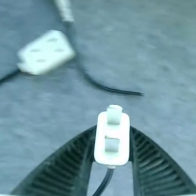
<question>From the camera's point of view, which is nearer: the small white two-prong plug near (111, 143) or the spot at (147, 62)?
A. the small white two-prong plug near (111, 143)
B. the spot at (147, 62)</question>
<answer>A</answer>
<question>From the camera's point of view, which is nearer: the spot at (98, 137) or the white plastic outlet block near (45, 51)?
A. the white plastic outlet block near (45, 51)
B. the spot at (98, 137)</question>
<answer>B</answer>
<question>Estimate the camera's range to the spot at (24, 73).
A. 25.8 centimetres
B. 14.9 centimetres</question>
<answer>A</answer>
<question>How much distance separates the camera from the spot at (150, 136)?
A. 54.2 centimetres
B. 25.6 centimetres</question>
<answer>B</answer>
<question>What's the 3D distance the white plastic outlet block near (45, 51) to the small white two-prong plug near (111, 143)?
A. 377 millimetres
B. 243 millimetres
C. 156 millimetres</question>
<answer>C</answer>
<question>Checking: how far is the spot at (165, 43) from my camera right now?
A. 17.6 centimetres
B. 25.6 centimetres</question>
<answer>B</answer>
